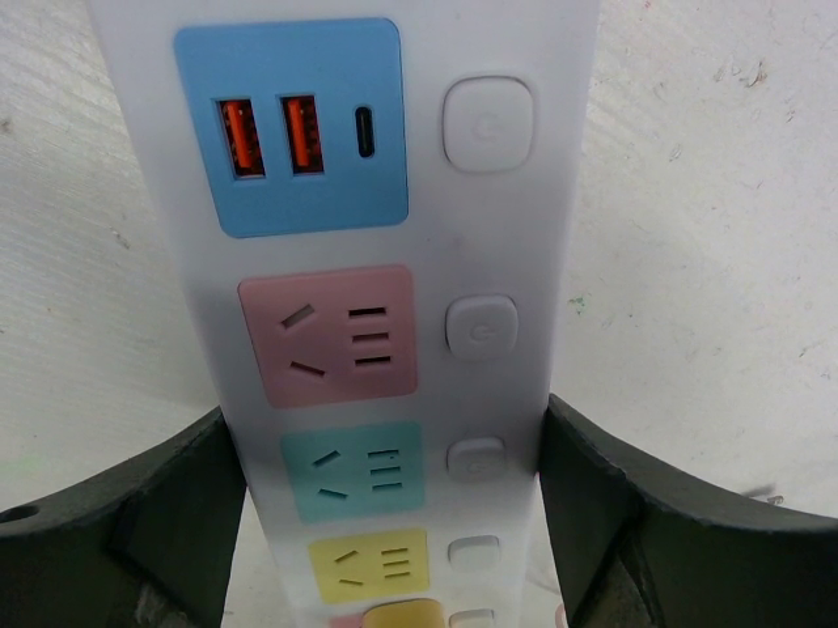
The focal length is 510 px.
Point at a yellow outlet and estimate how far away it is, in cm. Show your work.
Location: (385, 563)
Endpoints: (314, 574), (427, 558)
Apparent size = √((427 - 314)² + (574 - 558)²) = 114 px
Actual size ≈ 3.4 cm
Distance = focal length · actual size / apparent size = 510 · 3.4 / 114 = 15.2 cm
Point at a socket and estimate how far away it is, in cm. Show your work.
Location: (333, 334)
Endpoints: (253, 345), (414, 329)
Apparent size = √((414 - 253)² + (345 - 329)²) = 162 px
Actual size ≈ 3.3 cm
Distance = focal length · actual size / apparent size = 510 · 3.3 / 162 = 10.4 cm
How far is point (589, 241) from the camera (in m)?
0.135
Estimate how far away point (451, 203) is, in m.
0.093
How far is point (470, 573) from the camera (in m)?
0.159
